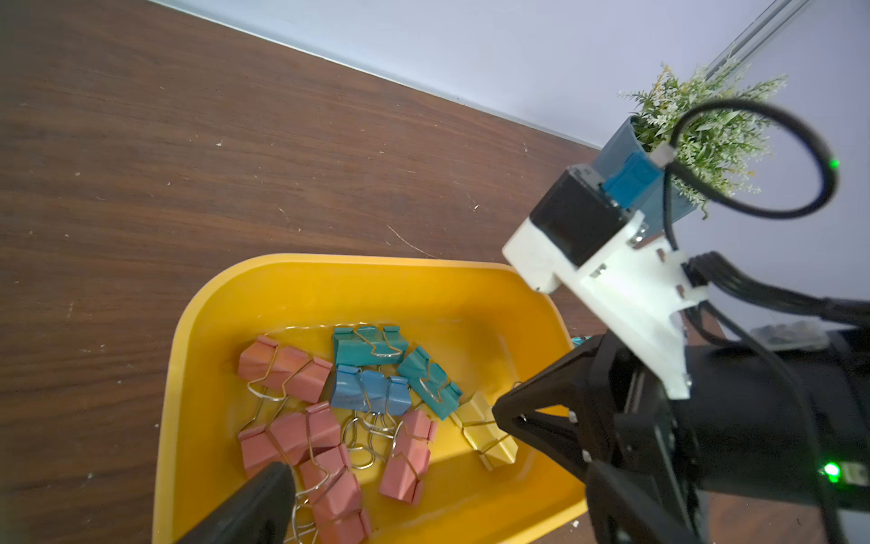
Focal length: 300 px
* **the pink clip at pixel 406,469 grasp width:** 2.6 centimetres
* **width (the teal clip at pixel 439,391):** 2.7 centimetres
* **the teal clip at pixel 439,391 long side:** 5.2 centimetres
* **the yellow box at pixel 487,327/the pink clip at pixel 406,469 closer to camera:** the pink clip
